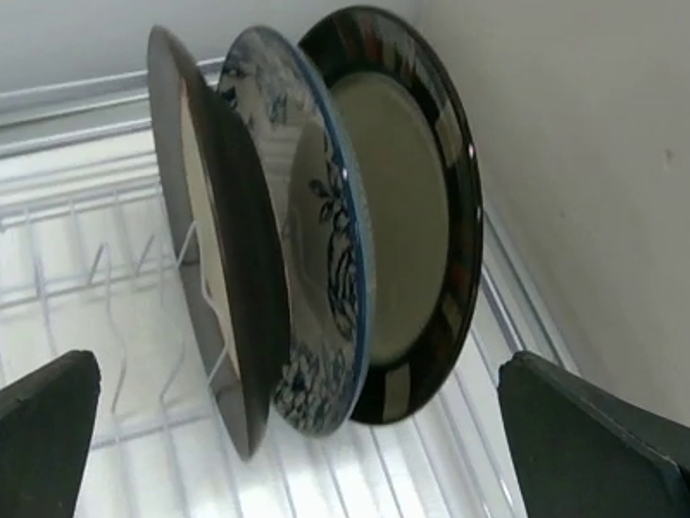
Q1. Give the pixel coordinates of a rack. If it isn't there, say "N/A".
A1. (4, 242)

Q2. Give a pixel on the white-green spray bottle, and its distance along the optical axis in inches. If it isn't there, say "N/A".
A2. N/A

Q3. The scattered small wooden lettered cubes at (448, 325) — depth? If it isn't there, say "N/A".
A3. N/A

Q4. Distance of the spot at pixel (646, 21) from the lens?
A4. 15.4 in

